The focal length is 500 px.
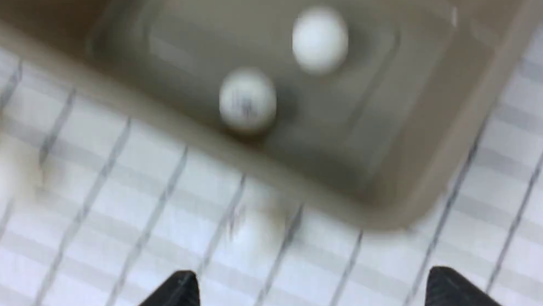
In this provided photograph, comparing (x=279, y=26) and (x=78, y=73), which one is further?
(x=279, y=26)

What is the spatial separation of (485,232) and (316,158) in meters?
0.13

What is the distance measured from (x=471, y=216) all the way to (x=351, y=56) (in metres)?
0.15

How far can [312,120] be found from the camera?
1.198ft

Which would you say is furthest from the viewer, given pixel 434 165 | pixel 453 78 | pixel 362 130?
pixel 362 130

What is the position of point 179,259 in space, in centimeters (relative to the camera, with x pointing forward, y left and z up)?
(35.5, 6.6, -7.6)

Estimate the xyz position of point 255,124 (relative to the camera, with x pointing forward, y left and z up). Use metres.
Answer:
(0.342, 0.011, 0.019)

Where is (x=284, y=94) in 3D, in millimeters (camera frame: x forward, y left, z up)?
(370, -10, 43)

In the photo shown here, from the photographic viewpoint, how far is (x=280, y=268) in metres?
0.35

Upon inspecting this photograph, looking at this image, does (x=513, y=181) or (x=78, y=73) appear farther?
(x=513, y=181)

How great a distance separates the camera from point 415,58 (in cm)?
36.9

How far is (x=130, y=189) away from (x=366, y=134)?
0.579 ft

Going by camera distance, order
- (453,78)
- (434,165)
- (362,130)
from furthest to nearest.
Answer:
1. (362,130)
2. (453,78)
3. (434,165)

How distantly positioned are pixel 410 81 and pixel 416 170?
106 mm

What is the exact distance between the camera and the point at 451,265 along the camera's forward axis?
34.2 centimetres

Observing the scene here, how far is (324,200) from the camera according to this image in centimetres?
26.7

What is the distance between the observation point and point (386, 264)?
345 mm

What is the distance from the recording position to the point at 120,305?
1.154 feet

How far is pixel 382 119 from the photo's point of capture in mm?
363

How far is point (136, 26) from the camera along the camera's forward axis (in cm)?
38.6

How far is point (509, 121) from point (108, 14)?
308 millimetres

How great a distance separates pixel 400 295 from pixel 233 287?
11.8 cm

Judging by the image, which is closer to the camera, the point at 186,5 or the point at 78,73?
the point at 78,73
